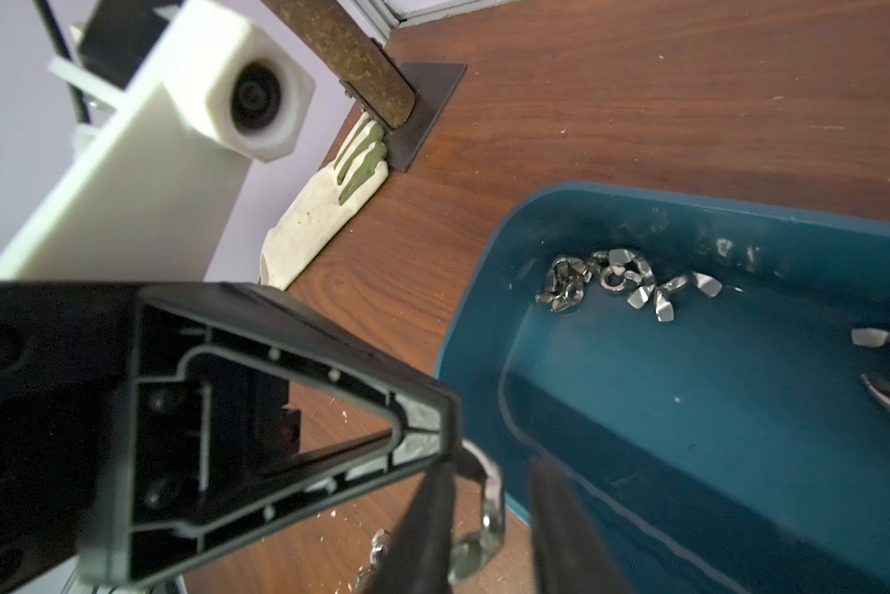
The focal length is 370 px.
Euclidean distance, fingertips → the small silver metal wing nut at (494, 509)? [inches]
0.3

